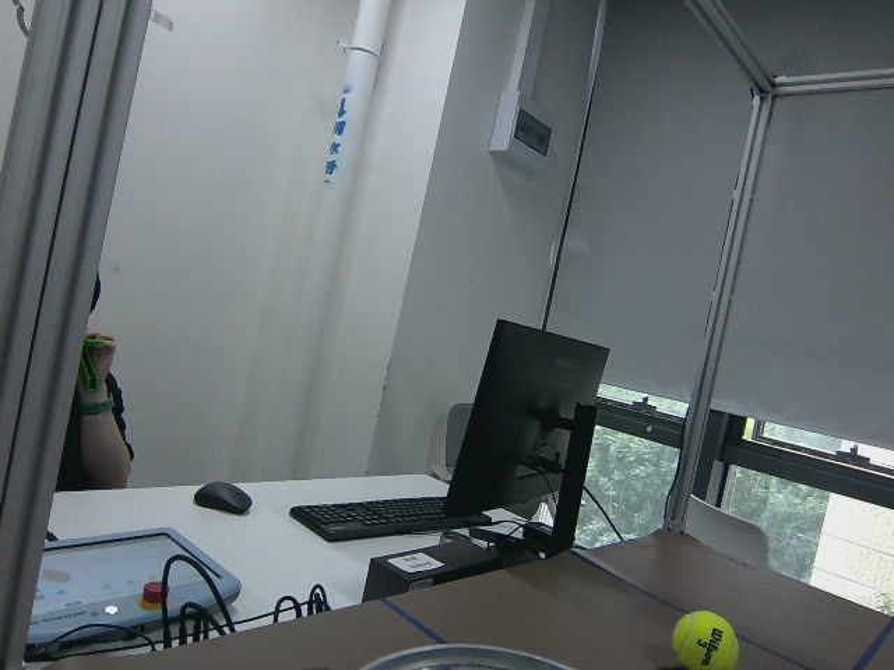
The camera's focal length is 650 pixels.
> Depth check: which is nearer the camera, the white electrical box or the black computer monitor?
black computer monitor
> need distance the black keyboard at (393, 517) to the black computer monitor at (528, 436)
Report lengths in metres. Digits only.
0.355
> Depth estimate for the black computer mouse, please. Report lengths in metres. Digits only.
1.190
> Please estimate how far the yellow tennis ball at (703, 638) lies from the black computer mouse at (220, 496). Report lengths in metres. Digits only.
0.850
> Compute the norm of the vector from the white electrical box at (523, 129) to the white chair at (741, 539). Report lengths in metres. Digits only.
1.702
